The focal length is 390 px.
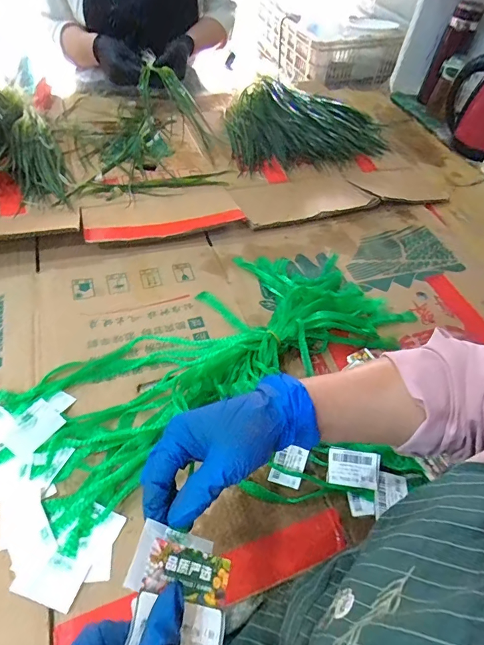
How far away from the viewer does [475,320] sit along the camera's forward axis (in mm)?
649

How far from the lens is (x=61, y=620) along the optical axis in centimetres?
35.1

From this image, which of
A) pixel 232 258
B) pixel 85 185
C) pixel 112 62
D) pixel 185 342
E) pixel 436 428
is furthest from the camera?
pixel 112 62

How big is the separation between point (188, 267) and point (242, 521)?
0.406 m

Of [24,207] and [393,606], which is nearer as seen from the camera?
[393,606]

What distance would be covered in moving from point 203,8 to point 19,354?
3.046 ft

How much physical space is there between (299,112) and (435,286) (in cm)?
49.5

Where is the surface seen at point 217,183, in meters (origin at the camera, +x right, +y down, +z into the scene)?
(-0.052, -0.291, 0.806)

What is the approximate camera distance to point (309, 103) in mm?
902

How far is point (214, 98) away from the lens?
3.314 feet

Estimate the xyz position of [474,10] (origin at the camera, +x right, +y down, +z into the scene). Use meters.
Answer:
(0.532, -0.714, 0.881)

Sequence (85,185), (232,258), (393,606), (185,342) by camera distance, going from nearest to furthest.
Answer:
(393,606)
(185,342)
(232,258)
(85,185)

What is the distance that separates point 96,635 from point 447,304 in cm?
66.6

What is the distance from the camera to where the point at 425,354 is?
35.0 cm

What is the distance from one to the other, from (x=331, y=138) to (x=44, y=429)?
0.830 meters

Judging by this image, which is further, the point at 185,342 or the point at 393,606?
the point at 185,342

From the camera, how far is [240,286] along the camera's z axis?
646mm

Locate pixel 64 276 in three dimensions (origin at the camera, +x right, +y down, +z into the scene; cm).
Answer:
(-28.4, -7.4, 61.7)

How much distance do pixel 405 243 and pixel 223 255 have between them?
36.7cm

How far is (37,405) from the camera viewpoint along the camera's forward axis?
1.461 ft

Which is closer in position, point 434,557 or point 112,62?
point 434,557

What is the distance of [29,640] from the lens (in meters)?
0.339

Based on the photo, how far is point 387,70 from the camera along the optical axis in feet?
3.866
